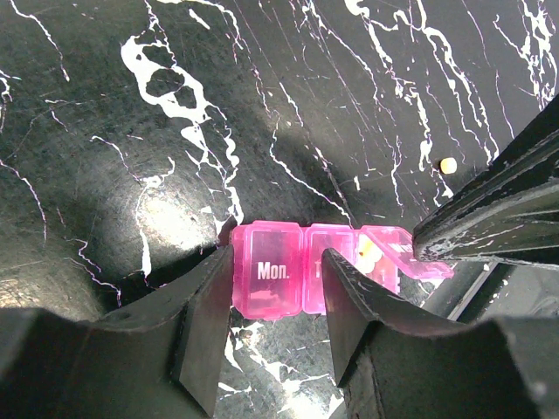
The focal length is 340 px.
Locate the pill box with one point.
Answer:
(284, 291)

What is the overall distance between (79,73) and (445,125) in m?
0.215

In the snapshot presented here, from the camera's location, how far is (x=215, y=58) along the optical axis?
15.6 centimetres

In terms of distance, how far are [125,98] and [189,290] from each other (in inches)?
3.51

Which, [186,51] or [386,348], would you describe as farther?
[186,51]

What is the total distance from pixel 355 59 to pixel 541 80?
0.685ft

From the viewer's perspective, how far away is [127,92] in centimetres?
13.8

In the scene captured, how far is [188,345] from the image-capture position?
0.260 ft

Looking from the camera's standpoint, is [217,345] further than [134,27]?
No

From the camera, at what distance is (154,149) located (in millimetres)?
142

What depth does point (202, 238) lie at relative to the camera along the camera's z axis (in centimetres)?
15.0

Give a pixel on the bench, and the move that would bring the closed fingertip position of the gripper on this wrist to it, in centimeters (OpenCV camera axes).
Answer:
[131,132], offset (-5.9, -5.2, -1.1)

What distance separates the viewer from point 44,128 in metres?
0.124

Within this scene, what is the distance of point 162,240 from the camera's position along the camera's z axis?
0.466 ft

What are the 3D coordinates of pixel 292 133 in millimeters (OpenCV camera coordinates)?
(6, -40, 174)

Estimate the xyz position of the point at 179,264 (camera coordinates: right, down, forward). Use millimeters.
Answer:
(-43, 22, 145)

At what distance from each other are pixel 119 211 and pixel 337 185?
0.109 m

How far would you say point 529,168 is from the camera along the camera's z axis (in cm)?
10.2

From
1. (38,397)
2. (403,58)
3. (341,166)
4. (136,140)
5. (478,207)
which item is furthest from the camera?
(403,58)
